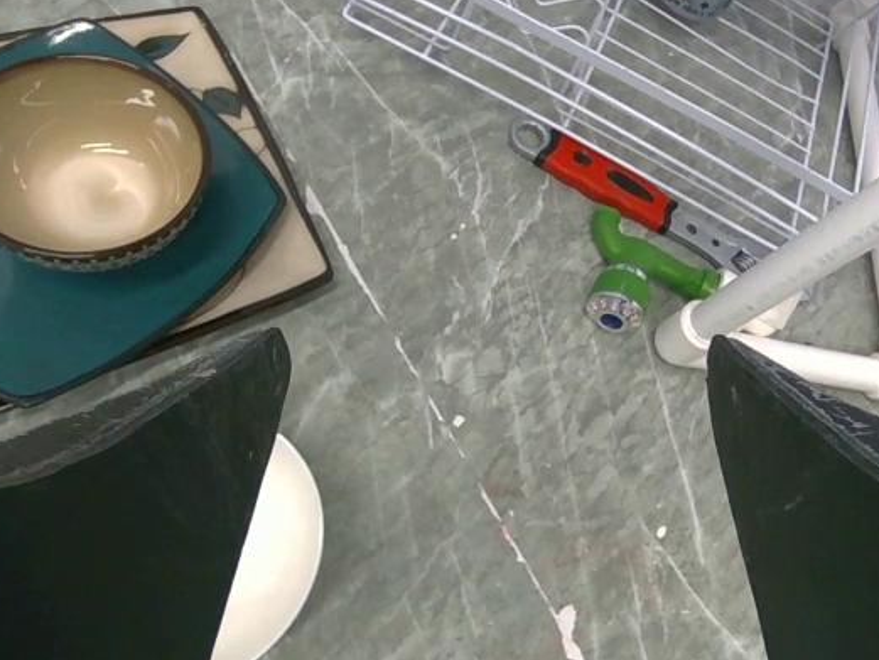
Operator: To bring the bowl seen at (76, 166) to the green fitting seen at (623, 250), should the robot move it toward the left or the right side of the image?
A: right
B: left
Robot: A: right
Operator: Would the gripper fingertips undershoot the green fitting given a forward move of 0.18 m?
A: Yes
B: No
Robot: A: Yes
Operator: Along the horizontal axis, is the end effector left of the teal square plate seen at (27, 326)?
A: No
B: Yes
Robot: A: No
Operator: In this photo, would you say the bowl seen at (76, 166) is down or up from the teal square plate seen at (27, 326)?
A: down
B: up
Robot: B: up
